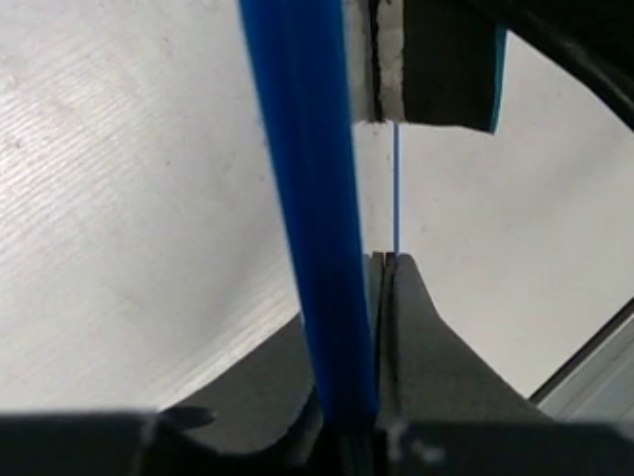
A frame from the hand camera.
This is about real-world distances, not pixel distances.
What is the Euclidean distance between the spot at (105, 50) and the spot at (623, 12)?
28.1cm
If I'm looking through this camera, how far away is the spot at (37, 123)?
32.2cm
Estimate the camera's range to the spot at (623, 12).
8.3cm
Camera-to-spot at (394, 46) range?
9.9cm
